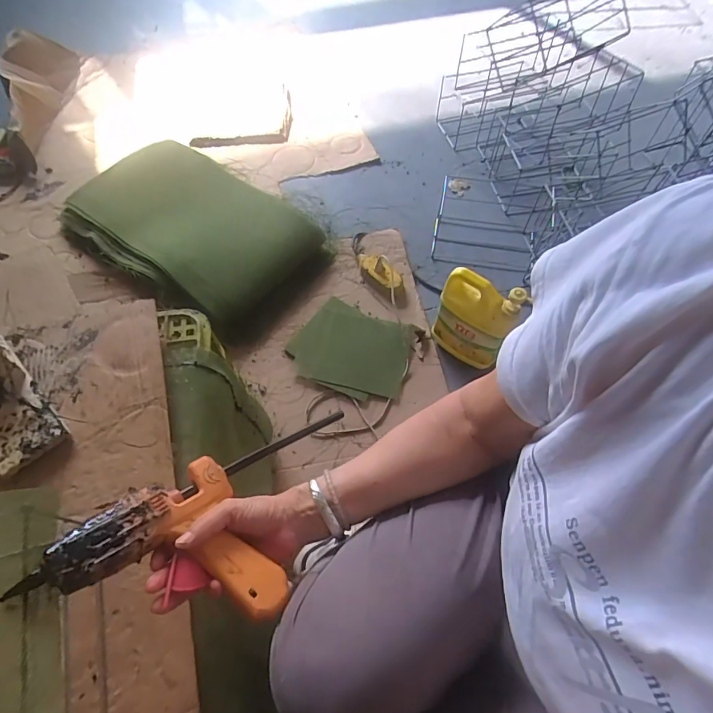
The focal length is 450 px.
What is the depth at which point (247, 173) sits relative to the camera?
1.251 metres

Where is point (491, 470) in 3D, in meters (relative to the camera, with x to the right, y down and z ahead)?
(0.136, 0.115, 0.454)

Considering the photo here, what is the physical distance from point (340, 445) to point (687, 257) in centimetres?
73.2

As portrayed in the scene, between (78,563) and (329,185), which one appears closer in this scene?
(78,563)

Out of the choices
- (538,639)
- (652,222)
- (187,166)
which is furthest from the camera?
(187,166)

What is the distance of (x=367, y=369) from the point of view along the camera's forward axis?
95.5 cm

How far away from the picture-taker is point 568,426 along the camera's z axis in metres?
0.285

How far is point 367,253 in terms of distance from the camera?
1.099m

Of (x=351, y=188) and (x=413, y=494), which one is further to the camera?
(x=351, y=188)

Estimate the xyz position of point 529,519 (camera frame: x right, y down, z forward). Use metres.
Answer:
(0.125, 0.118, 0.325)

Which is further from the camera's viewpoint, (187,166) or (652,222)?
(187,166)

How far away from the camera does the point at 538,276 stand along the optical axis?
1.244 feet

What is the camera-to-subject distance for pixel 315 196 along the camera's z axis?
1.173m

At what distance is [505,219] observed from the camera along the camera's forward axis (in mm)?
1137

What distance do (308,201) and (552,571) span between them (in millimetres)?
1035

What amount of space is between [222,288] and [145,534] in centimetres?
71.2

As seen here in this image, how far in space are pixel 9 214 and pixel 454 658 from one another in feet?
4.631

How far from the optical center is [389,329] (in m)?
1.002

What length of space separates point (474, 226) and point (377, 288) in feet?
1.025

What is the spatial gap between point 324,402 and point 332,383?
0.045 meters

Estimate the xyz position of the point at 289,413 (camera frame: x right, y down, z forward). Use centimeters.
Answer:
(-13.7, 11.6, 92.3)

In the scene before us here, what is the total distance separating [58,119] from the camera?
1.330m

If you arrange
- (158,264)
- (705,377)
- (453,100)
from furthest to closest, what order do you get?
(453,100)
(158,264)
(705,377)
